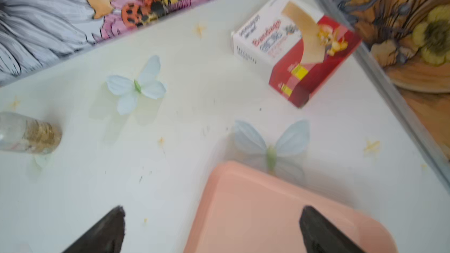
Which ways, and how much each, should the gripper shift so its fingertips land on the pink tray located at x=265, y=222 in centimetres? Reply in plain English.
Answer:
To get to the pink tray located at x=265, y=222: 6.4 centimetres to the right, 12.6 centimetres down and 7.9 centimetres forward.
